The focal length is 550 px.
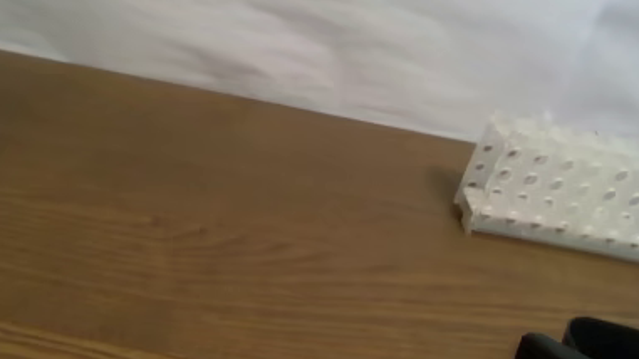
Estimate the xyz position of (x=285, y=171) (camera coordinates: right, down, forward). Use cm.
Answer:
(-3.3, -0.7, 51.7)

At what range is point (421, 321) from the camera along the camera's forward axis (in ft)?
1.27

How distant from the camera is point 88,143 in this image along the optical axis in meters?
0.48

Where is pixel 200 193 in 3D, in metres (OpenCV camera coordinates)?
(-0.101, 0.012, 0.450)

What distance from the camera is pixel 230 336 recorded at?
1.082 ft

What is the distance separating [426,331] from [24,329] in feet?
0.83

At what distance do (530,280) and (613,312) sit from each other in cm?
6.0

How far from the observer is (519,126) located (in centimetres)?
49.0

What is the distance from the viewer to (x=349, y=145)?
595 mm

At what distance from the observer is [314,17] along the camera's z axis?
0.58 metres

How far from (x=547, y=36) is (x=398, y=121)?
6.95 inches

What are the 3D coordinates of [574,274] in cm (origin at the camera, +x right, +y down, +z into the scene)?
(20.7, 7.8, 48.2)

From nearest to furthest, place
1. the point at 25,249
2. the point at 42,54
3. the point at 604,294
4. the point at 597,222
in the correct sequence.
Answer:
the point at 25,249
the point at 604,294
the point at 597,222
the point at 42,54

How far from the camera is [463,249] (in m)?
0.47

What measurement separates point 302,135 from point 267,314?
27.3 centimetres

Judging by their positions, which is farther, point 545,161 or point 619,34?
point 619,34

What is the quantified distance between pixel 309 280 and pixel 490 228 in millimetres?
194

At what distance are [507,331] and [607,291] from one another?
0.415ft

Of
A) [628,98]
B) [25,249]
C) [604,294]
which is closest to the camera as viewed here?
[25,249]

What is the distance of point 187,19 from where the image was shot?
57.8 centimetres

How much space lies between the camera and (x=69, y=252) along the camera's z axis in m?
0.35

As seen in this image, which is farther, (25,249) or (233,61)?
(233,61)
